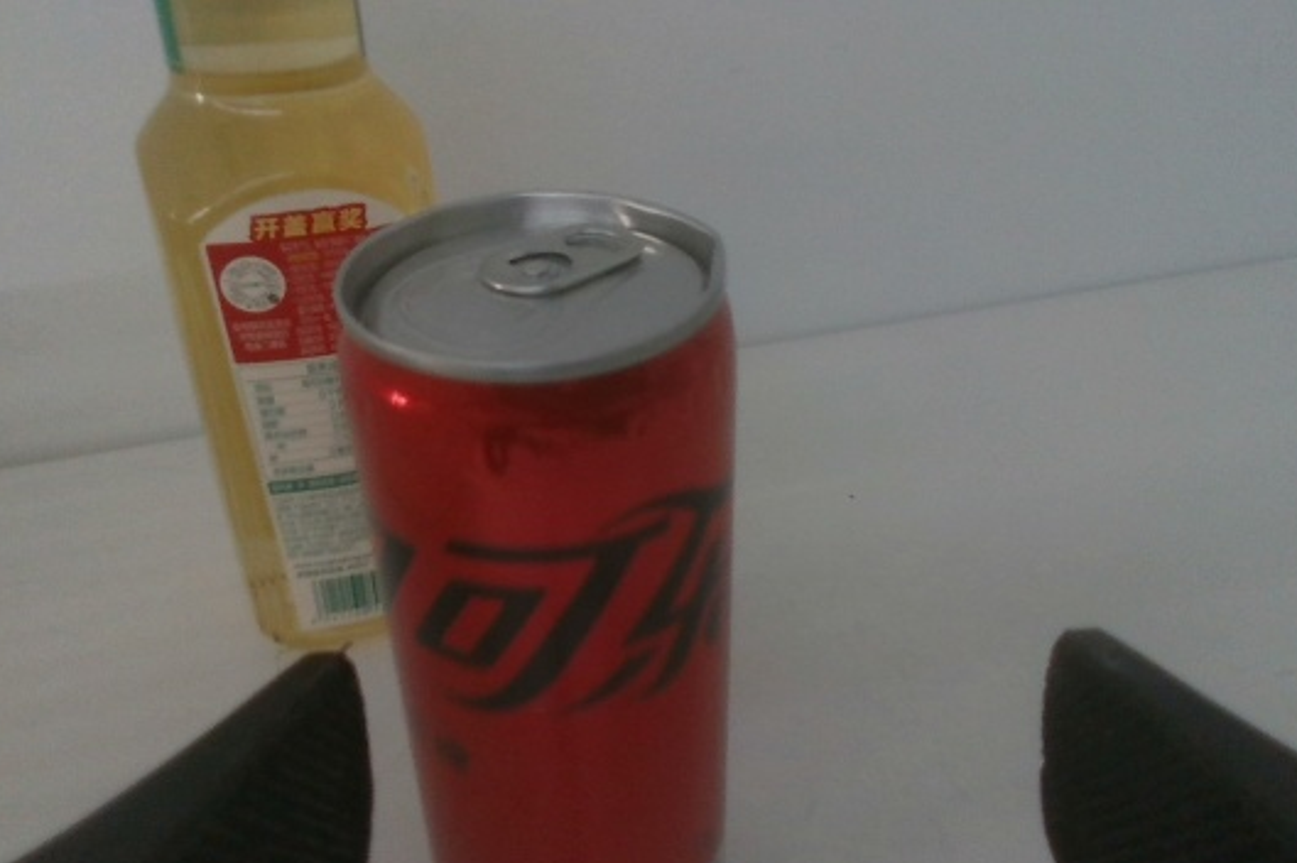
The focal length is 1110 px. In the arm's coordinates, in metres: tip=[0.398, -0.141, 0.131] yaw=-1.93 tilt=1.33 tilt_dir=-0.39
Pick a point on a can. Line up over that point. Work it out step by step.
Can: pixel (543, 538)
Where the gripper would land: below the picture
Gap right in the picture ~ -0.020 m
Gap up in the picture ~ 0.035 m
Picture right, in the arm's axes = (cos(yaw), sin(yaw)) = (cos(-1.93), sin(-1.93)) = (-0.352, -0.936)
Picture up, in the arm's axes = (-sin(yaw), cos(yaw)) = (0.936, -0.352)
Move = gap right * picture right + gap up * picture up = -0.020 * (-0.352, -0.936) + 0.035 * (0.936, -0.352) = (0.040, 0.006) m
Target = tip + move = (0.398, -0.141) + (0.040, 0.006) = (0.438, -0.135) m
Distance to move = sqrt(0.040**2 + 0.006**2) = 0.040 m
Lined up to begin with (within 0.02 m)? 0.040 >= 0.02, so no
